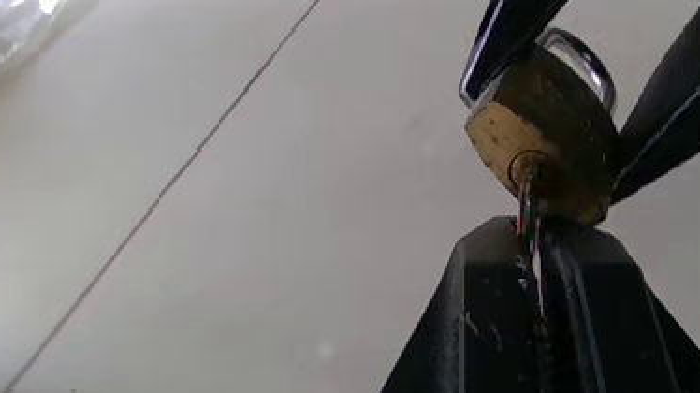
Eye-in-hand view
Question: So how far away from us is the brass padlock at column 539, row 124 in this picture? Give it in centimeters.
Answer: Estimated at 10 centimeters.

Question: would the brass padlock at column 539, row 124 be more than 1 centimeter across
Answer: yes

